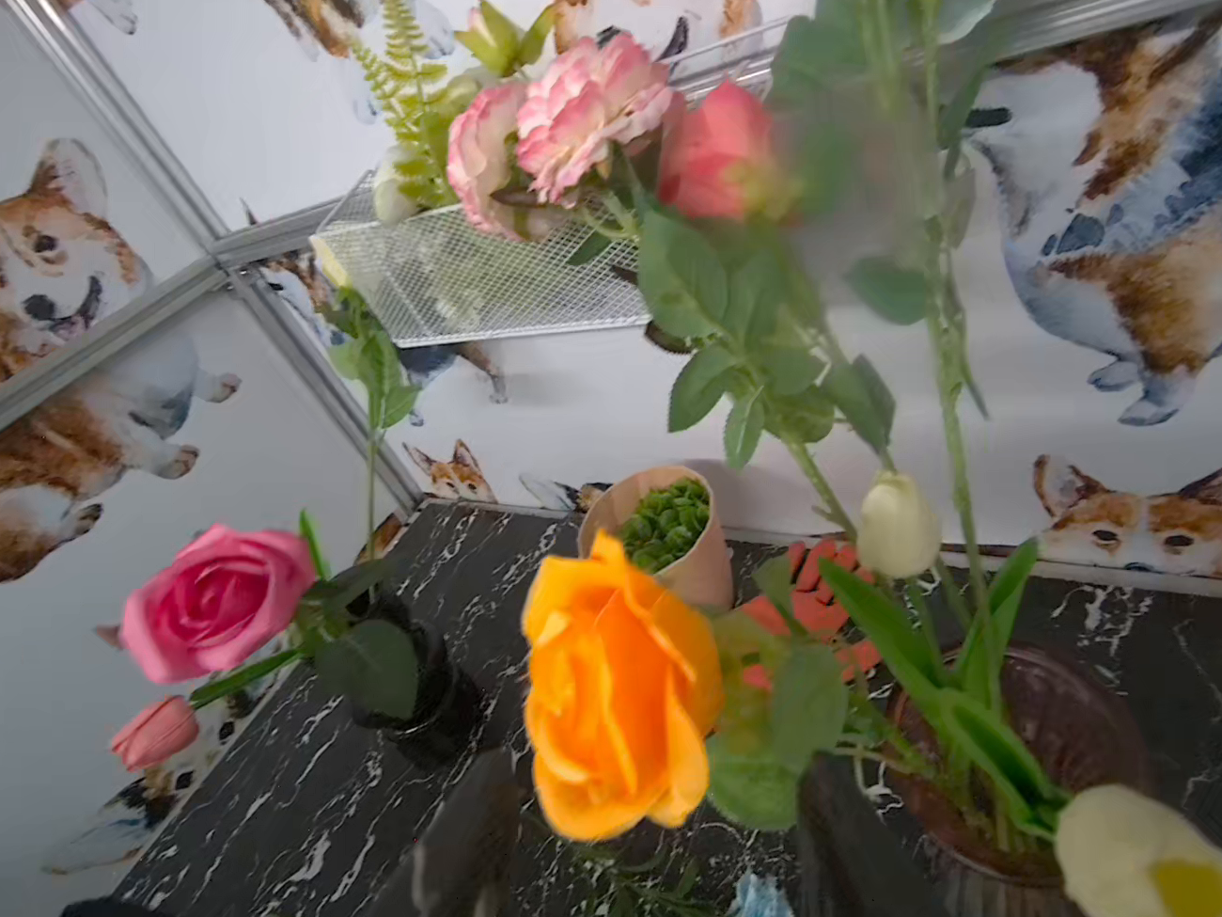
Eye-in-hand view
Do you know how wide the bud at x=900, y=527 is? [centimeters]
Roughly 3.2cm.
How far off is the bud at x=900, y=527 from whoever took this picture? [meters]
Roughly 0.256m.
